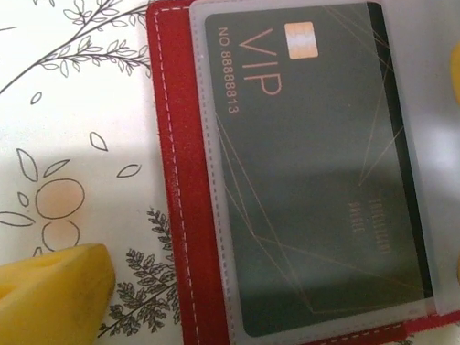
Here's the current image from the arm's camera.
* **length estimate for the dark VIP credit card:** 3.4 in.
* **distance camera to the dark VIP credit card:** 3.7 in.
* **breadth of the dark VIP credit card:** 2.0 in.
